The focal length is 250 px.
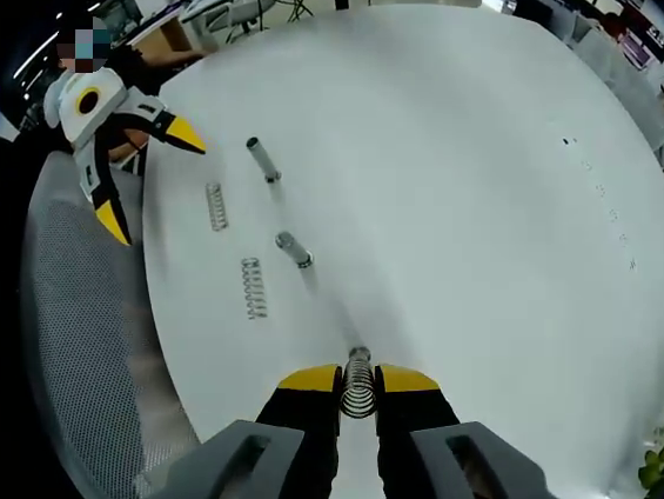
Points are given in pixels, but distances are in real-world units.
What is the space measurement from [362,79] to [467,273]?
0.267 m

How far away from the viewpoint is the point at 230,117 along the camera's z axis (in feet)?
0.910

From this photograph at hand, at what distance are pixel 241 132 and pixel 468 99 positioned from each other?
0.949 feet

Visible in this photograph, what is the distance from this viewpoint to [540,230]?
0.192m

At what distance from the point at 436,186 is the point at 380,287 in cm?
11.0

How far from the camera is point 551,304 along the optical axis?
17.0 cm

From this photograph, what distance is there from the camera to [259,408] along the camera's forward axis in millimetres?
181

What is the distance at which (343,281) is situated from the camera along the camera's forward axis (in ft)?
0.664

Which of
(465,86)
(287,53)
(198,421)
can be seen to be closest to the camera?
(198,421)

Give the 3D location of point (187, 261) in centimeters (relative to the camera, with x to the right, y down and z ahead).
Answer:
(-14.9, 1.1, 22.7)

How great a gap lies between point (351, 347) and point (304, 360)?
40mm

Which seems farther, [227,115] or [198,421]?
[227,115]

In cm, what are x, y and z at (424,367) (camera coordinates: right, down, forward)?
(7.4, 9.5, 17.5)

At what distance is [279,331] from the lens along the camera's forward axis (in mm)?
198

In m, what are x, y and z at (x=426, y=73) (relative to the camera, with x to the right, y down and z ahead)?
(0.124, -0.246, 0.266)

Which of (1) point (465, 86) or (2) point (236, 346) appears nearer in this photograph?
(2) point (236, 346)

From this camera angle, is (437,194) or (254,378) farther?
(437,194)

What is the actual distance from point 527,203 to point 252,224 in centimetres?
28.2

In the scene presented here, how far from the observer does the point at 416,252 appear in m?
0.202

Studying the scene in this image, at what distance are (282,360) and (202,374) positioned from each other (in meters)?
0.088

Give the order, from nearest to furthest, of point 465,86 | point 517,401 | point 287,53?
point 517,401 → point 465,86 → point 287,53

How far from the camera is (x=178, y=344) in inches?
8.08

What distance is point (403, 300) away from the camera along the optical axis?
19.2 centimetres
